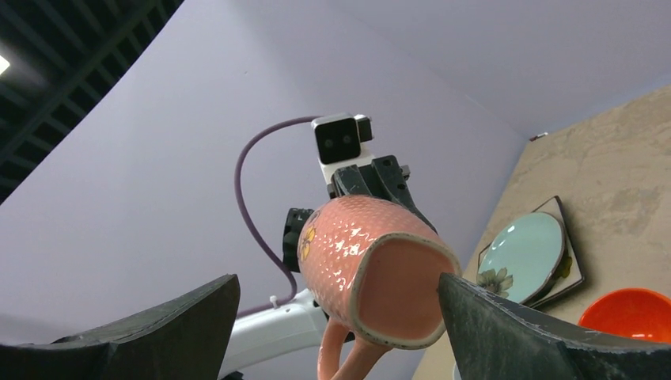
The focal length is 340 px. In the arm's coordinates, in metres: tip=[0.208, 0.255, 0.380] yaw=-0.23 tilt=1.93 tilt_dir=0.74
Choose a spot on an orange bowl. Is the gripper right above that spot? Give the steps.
Orange bowl: at (630, 313)
Where the gripper would land: (340, 281)
Gap right in the picture ≈ 0.089 m
Gap up in the picture ≈ 0.212 m (as if seen from straight overhead; perspective puts the point's pixel below the landing spot)
Picture right, in the arm's axes = (cos(yaw), sin(yaw)) = (cos(-0.23), sin(-0.23)) = (0.974, -0.228)
Picture up, in the arm's axes = (-sin(yaw), cos(yaw)) = (0.228, 0.974)
Move = gap right × picture right + gap up × picture up = 0.089 × (0.974, -0.228) + 0.212 × (0.228, 0.974) = (0.135, 0.186) m
Target = tip + move = (0.208, 0.255) + (0.135, 0.186) = (0.343, 0.441) m
Length of the move = √(0.135² + 0.186²) = 0.230 m
Lined up (within 0.02 m)? 0.230 ≥ 0.02, so no
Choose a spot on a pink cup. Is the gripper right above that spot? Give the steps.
Pink cup: at (376, 257)
Where the gripper would land: (340, 281)
Gap right in the picture ≈ 0.018 m
Gap up in the picture ≈ -0.006 m (as if seen from straight overhead; perspective puts the point's pixel above the landing spot)
Picture right, in the arm's axes = (cos(yaw), sin(yaw)) = (cos(-0.23), sin(-0.23)) = (0.974, -0.228)
Picture up, in the arm's axes = (-sin(yaw), cos(yaw)) = (0.228, 0.974)
Move = gap right × picture right + gap up × picture up = 0.018 × (0.974, -0.228) + (-0.006) × (0.228, 0.974) = (0.016, -0.010) m
Target = tip + move = (0.208, 0.255) + (0.016, -0.010) = (0.224, 0.245) m
Length of the move = √(0.016² + (-0.010)²) = 0.019 m
Lined up (within 0.02 m)? 0.019 < 0.02, so yes
